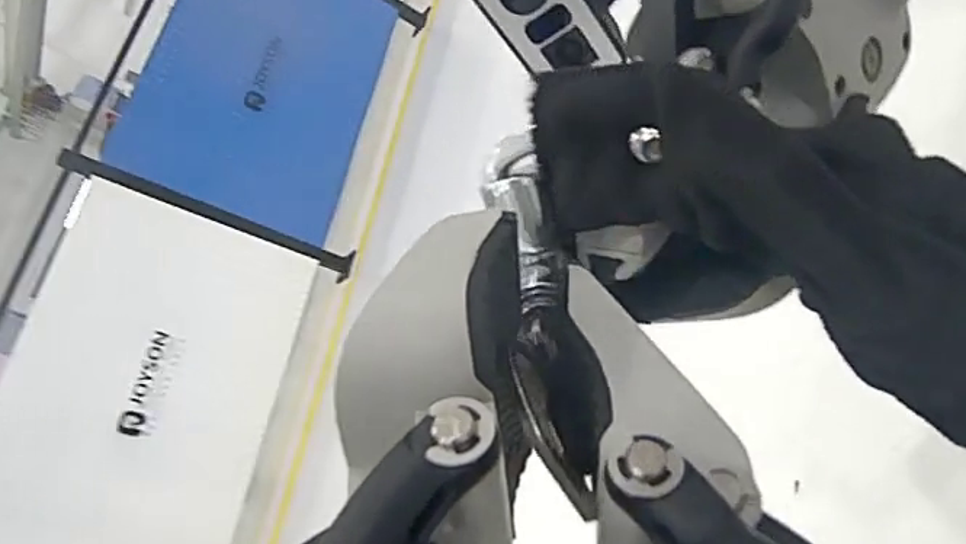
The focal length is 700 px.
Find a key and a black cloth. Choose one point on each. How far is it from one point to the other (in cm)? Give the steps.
Key: at (535, 376), depth: about 11.6 cm
Black cloth: at (923, 316), depth: about 12.6 cm
Gap in the image plane: about 7.1 cm
Depth gap = 12.6 - 11.6 = 1.0 cm
Straight-line distance = sqrt(gap in the image plane^2 + depth gap^2) = sqrt(7.1^2 + 1.0^2) = 7.2 cm
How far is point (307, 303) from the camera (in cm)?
305.4
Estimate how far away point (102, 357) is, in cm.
255.0
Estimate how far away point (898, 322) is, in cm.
12.7
